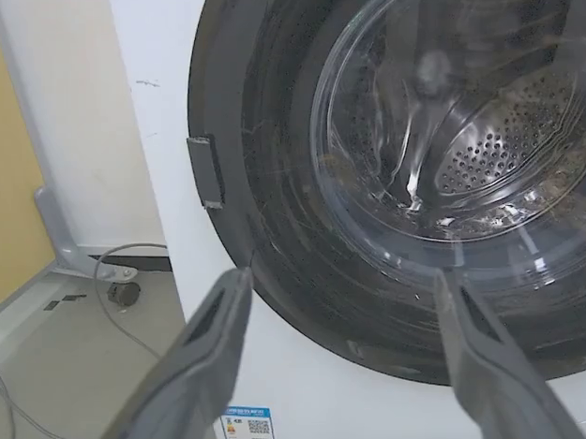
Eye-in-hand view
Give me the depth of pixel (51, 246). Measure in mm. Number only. 1098
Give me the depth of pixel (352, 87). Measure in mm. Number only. 404
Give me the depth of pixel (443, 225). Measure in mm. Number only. 462
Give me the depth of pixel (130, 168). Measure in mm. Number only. 1057
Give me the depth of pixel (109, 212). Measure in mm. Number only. 1123
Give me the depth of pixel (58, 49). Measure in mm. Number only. 962
